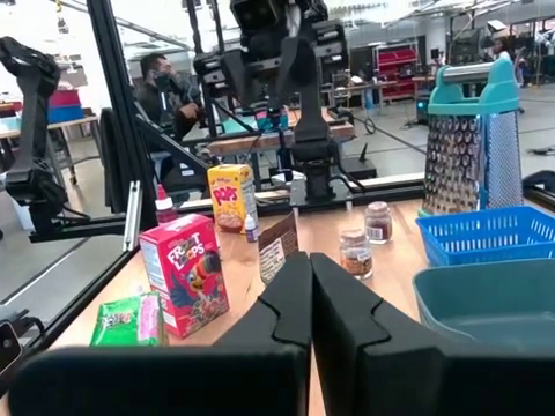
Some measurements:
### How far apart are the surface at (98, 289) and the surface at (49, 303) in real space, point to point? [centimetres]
Somewhere around 215.7 cm.

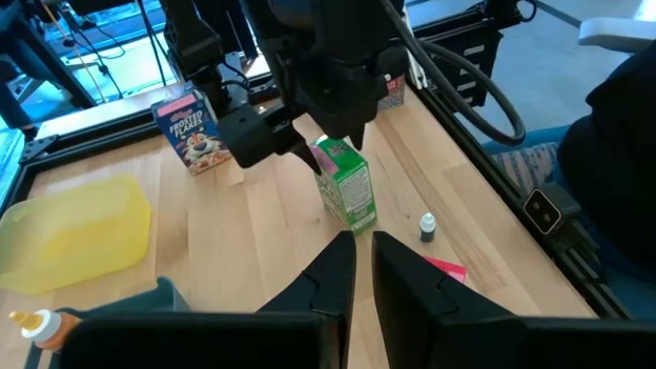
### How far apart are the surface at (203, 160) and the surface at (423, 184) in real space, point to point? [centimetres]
Somewhere around 34.9 cm.

